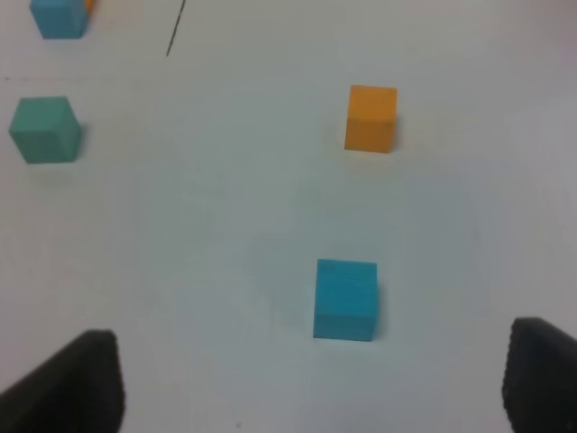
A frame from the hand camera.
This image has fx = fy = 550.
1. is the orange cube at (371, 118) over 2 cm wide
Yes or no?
yes
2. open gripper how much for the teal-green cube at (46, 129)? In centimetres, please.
6.1 cm
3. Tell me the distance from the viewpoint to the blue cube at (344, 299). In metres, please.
0.361 m
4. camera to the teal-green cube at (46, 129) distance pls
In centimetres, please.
45.8 cm
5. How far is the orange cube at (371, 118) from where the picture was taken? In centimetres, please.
46.2 cm
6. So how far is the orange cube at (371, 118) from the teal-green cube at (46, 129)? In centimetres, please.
27.0 cm
